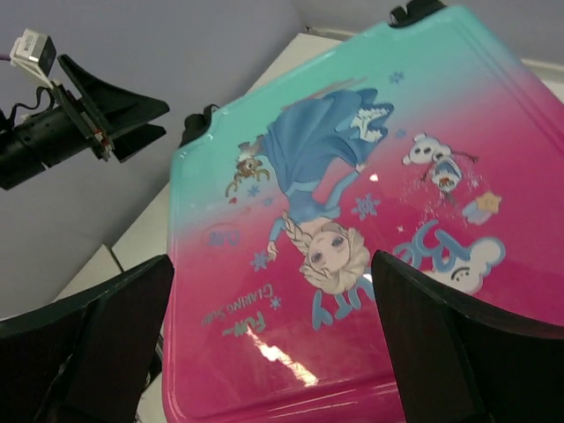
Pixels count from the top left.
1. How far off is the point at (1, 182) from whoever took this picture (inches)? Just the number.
15.0
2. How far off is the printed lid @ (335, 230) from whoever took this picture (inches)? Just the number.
11.0
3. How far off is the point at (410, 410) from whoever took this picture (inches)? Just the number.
4.2
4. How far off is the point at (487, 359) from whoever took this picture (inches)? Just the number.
2.6
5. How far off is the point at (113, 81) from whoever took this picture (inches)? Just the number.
26.7
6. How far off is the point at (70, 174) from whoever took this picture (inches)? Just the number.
28.1
